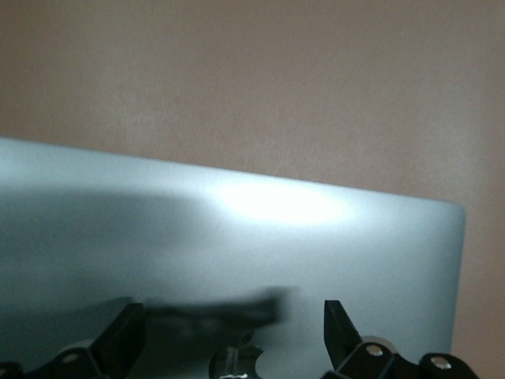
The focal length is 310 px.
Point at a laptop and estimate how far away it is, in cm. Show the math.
Location: (233, 254)
Opposite edges: (212, 355), (233, 172)
Apparent span = √((233 − 212)² + (355 − 172)²) = 184 px
Physical span ≈ 10.2 cm
Distance from the camera = focal length × physical span ÷ apparent span = 310 × 10.2 ÷ 184 = 17.2 cm
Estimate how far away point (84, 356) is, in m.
0.104
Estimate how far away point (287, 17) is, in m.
0.183
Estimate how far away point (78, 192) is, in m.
0.150
